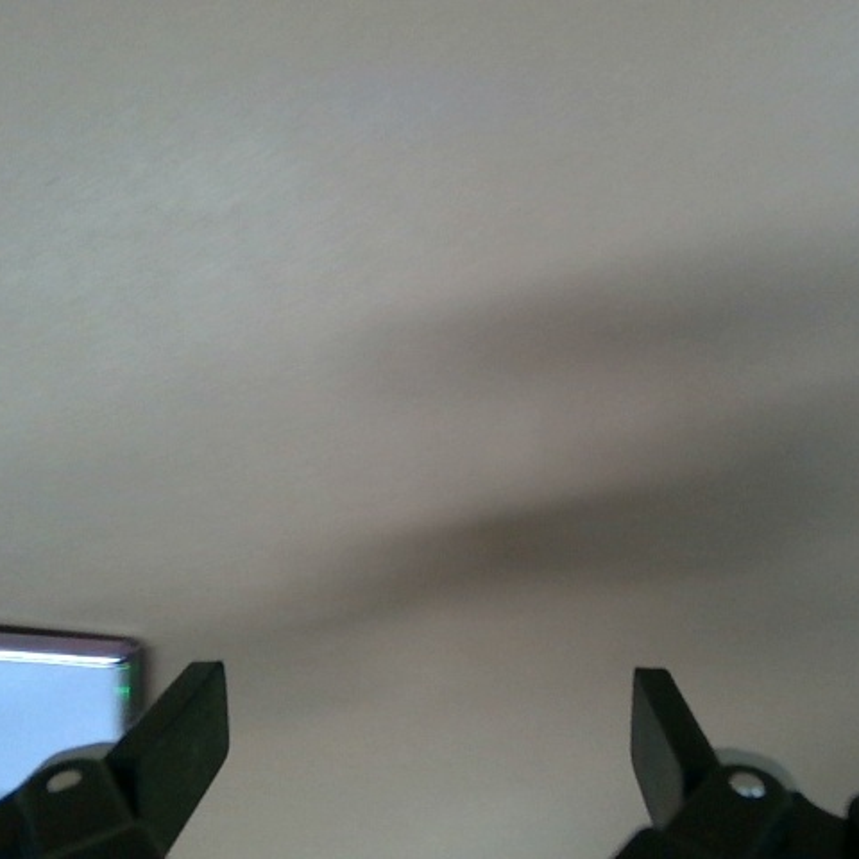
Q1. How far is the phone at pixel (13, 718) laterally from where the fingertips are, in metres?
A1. left: 0.160 metres

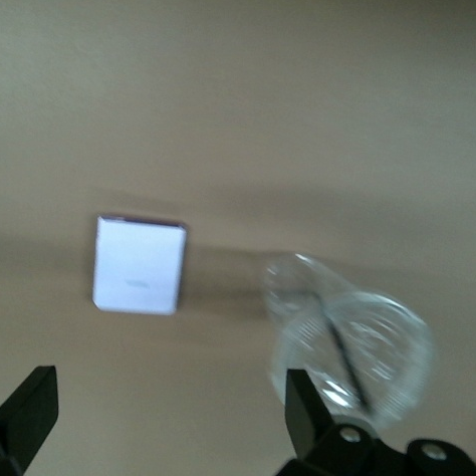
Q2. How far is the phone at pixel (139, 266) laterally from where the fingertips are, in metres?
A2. left: 0.044 metres

